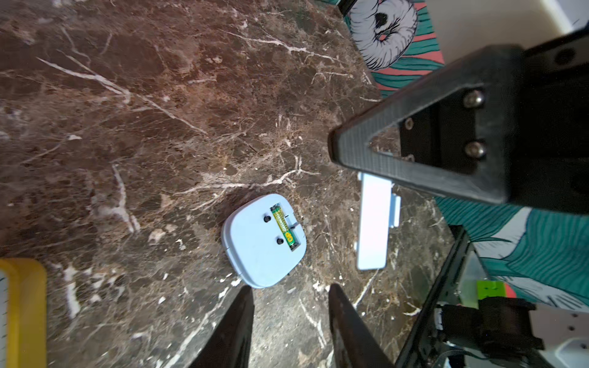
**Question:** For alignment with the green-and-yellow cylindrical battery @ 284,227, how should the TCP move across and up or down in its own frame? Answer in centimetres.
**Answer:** 0.6cm left, then 8.0cm down

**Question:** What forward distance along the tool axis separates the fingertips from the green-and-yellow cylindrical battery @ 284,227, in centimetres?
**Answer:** 14.3cm

